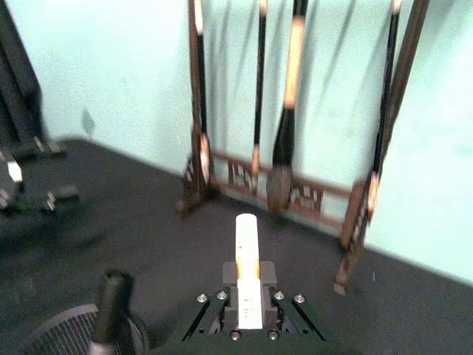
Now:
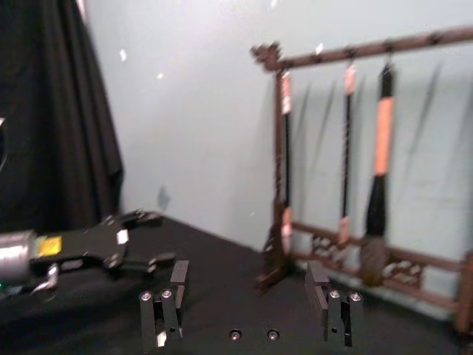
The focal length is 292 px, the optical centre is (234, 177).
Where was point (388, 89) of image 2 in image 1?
[302, 11]
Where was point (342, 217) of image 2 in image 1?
[254, 147]
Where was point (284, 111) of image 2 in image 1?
[197, 31]
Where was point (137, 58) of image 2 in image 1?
out of view
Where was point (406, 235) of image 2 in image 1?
[314, 164]
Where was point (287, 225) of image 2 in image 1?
[204, 155]
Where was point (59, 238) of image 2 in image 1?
out of view
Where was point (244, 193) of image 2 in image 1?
[168, 118]
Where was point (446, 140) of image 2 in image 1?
[356, 71]
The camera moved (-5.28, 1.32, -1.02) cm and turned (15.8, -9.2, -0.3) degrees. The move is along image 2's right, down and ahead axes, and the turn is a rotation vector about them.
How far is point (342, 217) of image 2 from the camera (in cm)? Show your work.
Match in image 1: (254, 147)
Lens distortion: small
Without the rotation = (254, 147) rotated by (-15.8, 9.2, 0.3) degrees = (303, 229)
Disparity in x = 303 - 342 = -39 px
Pixels from centre = 303 - 234 = 69 px
Depth = (focal length * move right - pixels from centre * move ahead) / disparity = (292 * (-5.28) - 69 * (-1.02)) / (-39) = (-1541.76 - (-70.38)) / (-39) = -1471.38 / (-39) = 37.7 cm
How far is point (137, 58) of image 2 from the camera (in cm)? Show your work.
Match in image 1: out of view, so can't triangulate
Depth: about 78.2 cm
